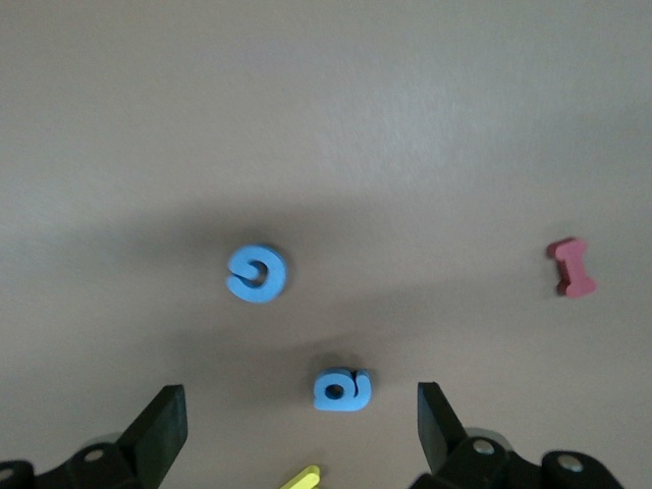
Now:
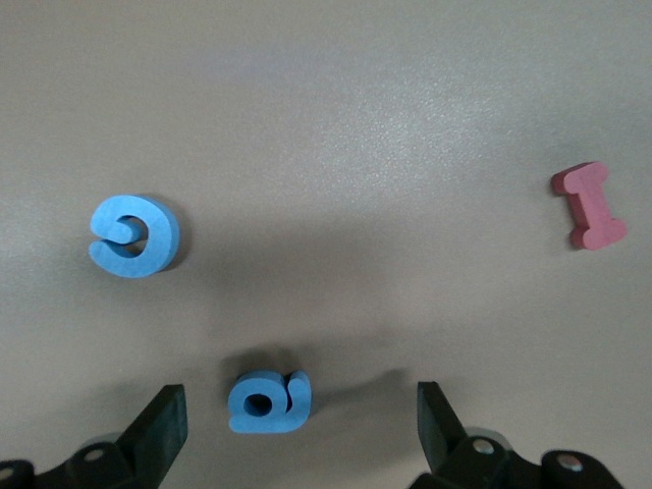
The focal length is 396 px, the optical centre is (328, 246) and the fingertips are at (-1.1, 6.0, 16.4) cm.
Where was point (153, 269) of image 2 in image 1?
[269, 297]
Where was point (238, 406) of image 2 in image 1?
[320, 392]
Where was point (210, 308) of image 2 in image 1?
[305, 324]
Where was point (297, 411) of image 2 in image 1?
[362, 397]
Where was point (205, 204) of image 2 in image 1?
[306, 255]
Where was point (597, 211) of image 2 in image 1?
[577, 272]
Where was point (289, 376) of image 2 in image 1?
[356, 372]
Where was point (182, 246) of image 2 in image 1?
[288, 281]
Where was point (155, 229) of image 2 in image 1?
[273, 271]
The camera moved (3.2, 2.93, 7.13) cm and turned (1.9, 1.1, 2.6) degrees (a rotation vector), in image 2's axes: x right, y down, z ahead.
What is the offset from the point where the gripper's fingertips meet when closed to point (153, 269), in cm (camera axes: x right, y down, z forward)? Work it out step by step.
In image 1: (269, 297)
Lens distortion: small
With the camera's turn undone = (269, 297) rotated by (-1.9, -1.1, -2.6) degrees = (264, 313)
Disparity in x = 264 - 153 = 111 px
Pixels from centre = 264 - 328 = -64 px
Depth = (focal length · move right - pixels from centre · move ahead) / disparity = (396 · 3.2 - (-64) · 7.13) / 111 = (1267.2 - (-456.32)) / 111 = 1723.52 / 111 = 15.5 cm
Right of the camera = (x - centre x) · depth / focal length = (153 - 328) · 15.5 / 396 = -6.8 cm
Down from the camera = (y - centre y) · depth / focal length = (269 - 246) · 15.5 / 396 = 0.9 cm
From the fingertips = (right, down, depth) - fingertips = (-6.8, 0.9, 15.5) - (-1.1, 6.0, 16.4) = (-5.7, -5.1, -0.9) cm
Between the fingers? no
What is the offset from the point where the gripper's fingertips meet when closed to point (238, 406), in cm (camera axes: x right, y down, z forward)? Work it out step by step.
In image 1: (320, 392)
Lens distortion: small
With the camera's turn undone = (320, 392) rotated by (-1.9, -1.1, -2.6) degrees = (319, 408)
Disparity in x = 319 - 238 = 81 px
Pixels from centre = 319 - 328 = -9 px
Depth = (focal length · move right - pixels from centre · move ahead) / disparity = (396 · 3.2 - (-9) · 7.13) / 81 = (1267.2 - (-64.17)) / 81 = 1331.37 / 81 = 16.4 cm
Right of the camera = (x - centre x) · depth / focal length = (238 - 328) · 16.4 / 396 = -3.7 cm
Down from the camera = (y - centre y) · depth / focal length = (406 - 246) · 16.4 / 396 = 6.6 cm
From the fingertips = (right, down, depth) - fingertips = (-3.7, 6.6, 16.4) - (-1.1, 6.0, 16.4) = (-2.6, 0.6, 0.0) cm
Between the fingers? maybe
